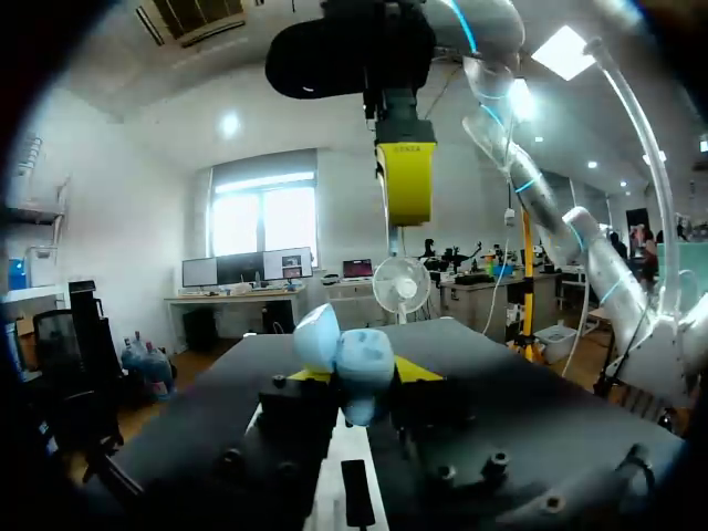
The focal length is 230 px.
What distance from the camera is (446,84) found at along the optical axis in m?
1.662

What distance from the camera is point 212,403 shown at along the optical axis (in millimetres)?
281

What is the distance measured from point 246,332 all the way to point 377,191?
246.4cm

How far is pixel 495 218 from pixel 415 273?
7.931 feet

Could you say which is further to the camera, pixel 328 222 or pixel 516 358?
pixel 328 222

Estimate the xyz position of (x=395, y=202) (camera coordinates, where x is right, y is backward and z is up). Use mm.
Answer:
(14, -104, 31)

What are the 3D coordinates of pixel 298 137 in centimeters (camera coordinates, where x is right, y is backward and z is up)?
(-80.0, -240.9, 160.7)

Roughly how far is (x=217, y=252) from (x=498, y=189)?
4135mm

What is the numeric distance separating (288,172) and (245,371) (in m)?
2.840

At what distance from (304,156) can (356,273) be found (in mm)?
1686

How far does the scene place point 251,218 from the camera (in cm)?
279.1

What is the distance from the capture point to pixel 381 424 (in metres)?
0.253

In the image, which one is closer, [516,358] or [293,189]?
[516,358]

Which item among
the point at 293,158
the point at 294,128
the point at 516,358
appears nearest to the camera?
the point at 516,358

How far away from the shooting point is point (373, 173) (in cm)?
280.8

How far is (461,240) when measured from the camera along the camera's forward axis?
2855 mm

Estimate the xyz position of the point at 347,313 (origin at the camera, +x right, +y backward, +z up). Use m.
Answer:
(-0.172, -2.424, -0.455)

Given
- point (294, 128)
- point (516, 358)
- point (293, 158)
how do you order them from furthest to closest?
1. point (293, 158)
2. point (294, 128)
3. point (516, 358)

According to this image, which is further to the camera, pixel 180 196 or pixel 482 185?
pixel 482 185

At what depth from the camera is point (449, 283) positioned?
1669 mm

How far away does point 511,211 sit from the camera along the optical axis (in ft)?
2.783

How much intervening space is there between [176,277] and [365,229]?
2.513 meters

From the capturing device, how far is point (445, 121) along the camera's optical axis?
227.9cm
